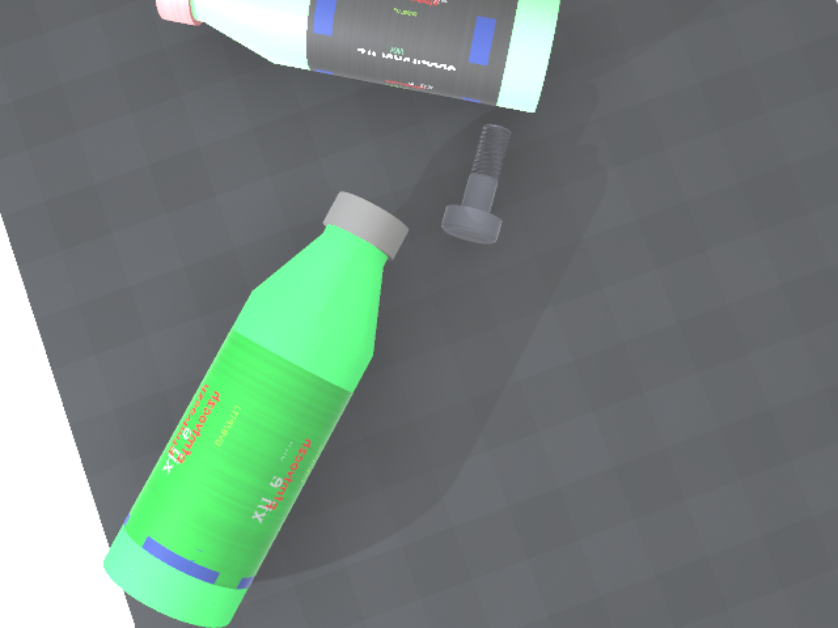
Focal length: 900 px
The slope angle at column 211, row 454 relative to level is 13 degrees.
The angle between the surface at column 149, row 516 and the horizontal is 36 degrees.
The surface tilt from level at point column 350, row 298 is 37 degrees.
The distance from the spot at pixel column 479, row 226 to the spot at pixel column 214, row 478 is 13.5 centimeters.
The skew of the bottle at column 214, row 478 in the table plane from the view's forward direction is 28 degrees.
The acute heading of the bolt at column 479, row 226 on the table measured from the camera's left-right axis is 75 degrees.
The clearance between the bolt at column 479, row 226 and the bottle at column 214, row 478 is 1.5 centimeters.
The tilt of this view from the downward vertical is 6 degrees.
